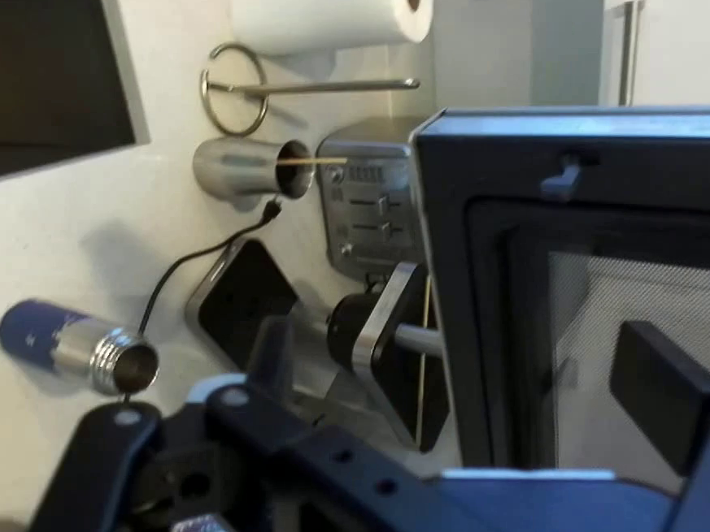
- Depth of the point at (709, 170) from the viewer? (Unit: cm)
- Around 24.9 centimetres
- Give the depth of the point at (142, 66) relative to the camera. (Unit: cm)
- Around 77.1 centimetres
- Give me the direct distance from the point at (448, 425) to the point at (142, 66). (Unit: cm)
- Around 67.2 centimetres
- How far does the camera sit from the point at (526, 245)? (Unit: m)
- Around 0.317 metres
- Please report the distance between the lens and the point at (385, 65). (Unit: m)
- Around 1.247 metres
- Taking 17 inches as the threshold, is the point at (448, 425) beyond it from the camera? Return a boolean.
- True
